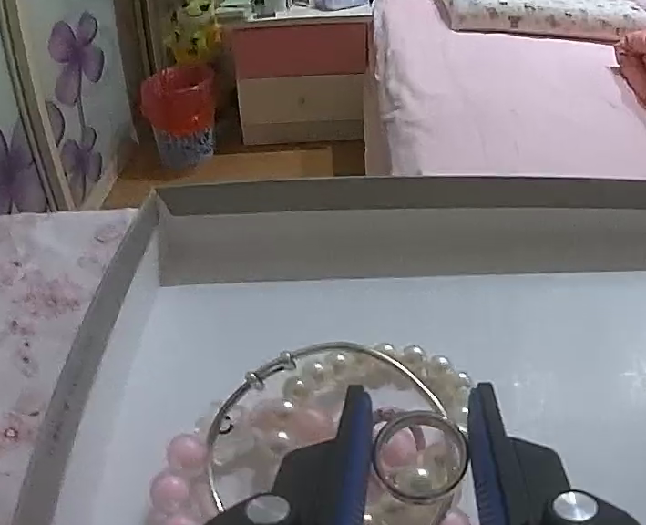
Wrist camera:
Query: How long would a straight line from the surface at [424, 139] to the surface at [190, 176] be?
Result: around 1031 mm
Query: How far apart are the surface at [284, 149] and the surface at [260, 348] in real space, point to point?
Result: around 1744 mm
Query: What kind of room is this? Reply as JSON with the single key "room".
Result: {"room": "bedroom"}
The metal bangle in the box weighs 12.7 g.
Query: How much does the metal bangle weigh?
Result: 12.7 g
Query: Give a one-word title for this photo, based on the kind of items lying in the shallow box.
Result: Jewelry
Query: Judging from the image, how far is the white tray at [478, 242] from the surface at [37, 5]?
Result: around 1484 mm
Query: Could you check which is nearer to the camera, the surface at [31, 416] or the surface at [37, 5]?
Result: the surface at [31, 416]
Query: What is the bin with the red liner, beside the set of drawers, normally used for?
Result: holding trash
